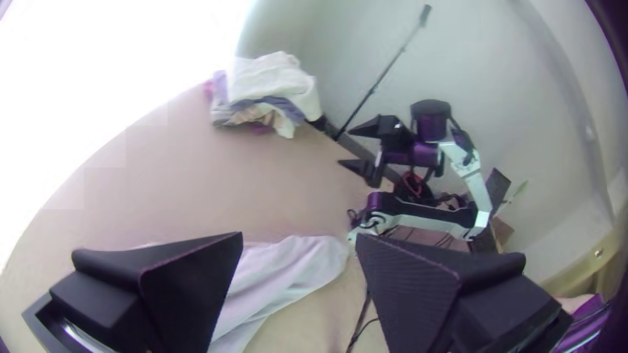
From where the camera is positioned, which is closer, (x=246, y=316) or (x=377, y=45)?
(x=246, y=316)

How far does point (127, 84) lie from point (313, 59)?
1.463 meters

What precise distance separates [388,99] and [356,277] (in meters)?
1.530

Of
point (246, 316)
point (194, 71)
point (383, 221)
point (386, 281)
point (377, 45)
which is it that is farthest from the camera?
point (377, 45)

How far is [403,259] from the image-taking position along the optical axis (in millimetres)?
67

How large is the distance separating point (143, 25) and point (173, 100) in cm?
30.2

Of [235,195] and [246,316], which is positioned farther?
[235,195]

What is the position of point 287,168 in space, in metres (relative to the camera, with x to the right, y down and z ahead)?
(-0.028, -0.032, 0.602)

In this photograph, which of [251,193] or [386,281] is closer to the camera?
[386,281]

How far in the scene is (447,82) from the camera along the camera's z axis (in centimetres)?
127.5

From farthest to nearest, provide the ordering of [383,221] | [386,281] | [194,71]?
[194,71], [383,221], [386,281]

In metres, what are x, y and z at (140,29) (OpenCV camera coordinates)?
(-0.503, -0.487, 0.464)

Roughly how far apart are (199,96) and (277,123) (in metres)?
0.272

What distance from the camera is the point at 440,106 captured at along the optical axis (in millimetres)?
300

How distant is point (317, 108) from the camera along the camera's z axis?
63.0 centimetres

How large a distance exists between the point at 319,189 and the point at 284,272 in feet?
0.826

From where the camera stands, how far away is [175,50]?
2.192ft

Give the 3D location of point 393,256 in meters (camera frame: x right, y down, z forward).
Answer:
(0.035, 0.028, 0.074)

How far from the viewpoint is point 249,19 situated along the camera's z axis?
0.903 meters

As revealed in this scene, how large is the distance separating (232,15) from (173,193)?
0.828 meters

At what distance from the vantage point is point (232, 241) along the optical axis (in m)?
0.091

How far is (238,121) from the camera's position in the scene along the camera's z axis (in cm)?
57.8

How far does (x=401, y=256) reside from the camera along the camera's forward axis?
0.069 m
